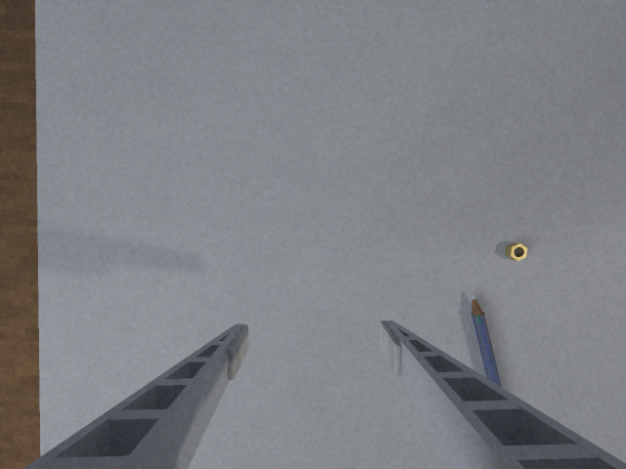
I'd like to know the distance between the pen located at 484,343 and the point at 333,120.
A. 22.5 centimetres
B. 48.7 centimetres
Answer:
A.
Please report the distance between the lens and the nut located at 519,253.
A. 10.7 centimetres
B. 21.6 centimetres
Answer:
B.
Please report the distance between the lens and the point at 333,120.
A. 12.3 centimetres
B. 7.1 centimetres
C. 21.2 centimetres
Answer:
C.
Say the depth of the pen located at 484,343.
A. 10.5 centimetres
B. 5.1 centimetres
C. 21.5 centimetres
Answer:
C.
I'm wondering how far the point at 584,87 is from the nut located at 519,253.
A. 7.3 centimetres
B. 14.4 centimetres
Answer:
B.
